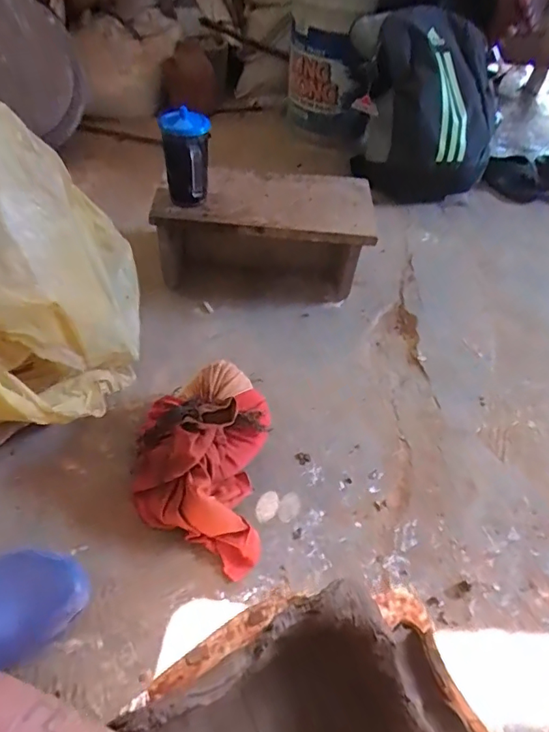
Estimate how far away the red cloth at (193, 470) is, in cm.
63.0
